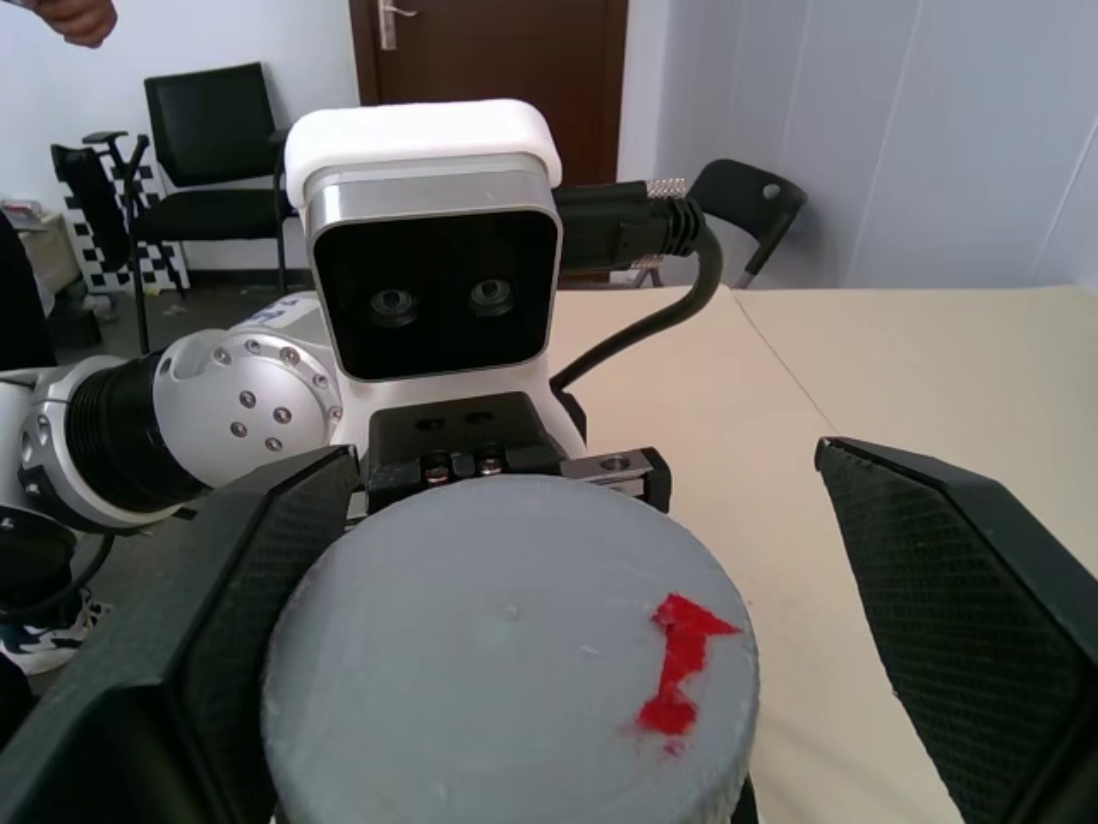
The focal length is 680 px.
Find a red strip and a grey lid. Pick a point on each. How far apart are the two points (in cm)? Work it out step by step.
Red strip: at (688, 625), depth: about 6.9 cm
Grey lid: at (467, 653), depth: about 6.7 cm
Difference in the image plane: about 2.3 cm
Depth difference = 6.9 - 6.7 = 0.2 cm
Distance = sqrt(difference in the image plane^2 + depth difference^2) = sqrt(2.3^2 + 0.2^2) = 2.3 cm
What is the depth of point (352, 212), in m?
0.106
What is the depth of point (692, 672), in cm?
6.5
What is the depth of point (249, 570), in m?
0.065
